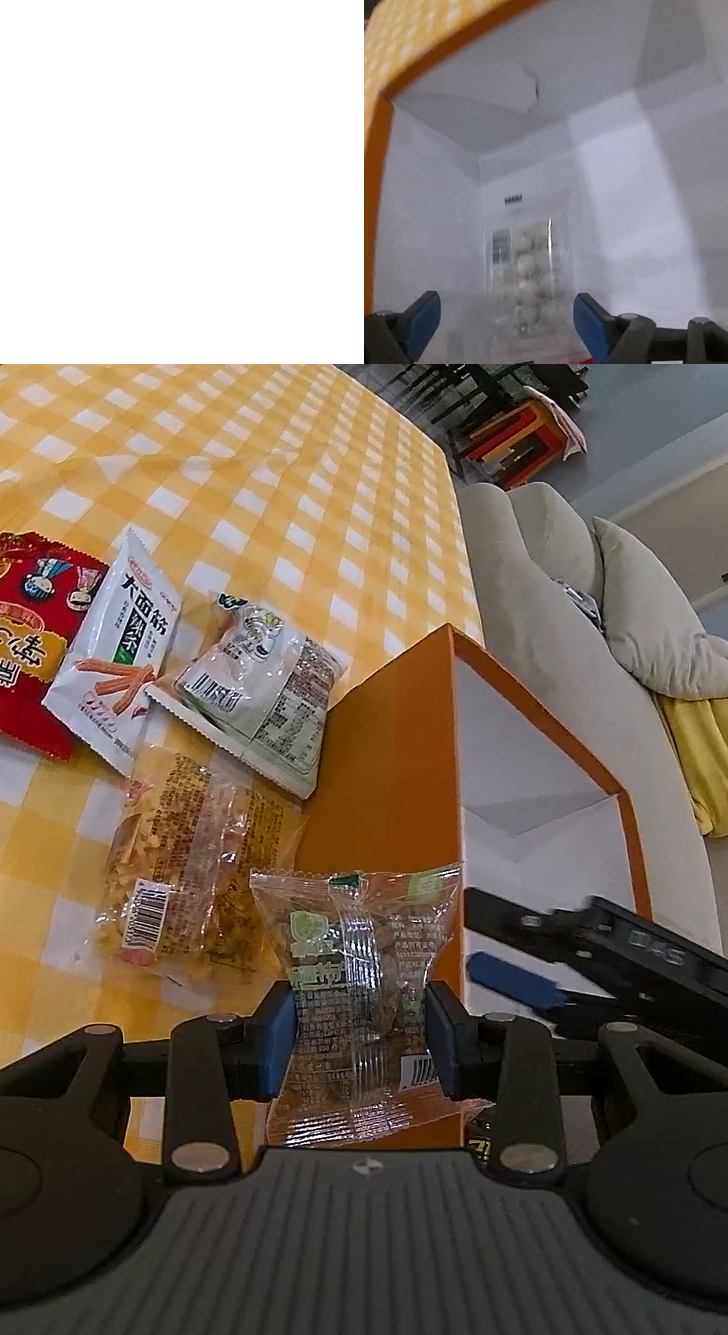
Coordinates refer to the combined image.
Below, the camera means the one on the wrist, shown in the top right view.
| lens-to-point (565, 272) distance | 20.7 cm |
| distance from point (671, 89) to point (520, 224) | 14.8 cm |
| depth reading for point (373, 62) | 57.6 cm |
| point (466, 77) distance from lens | 20.9 cm |
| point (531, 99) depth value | 23.6 cm |
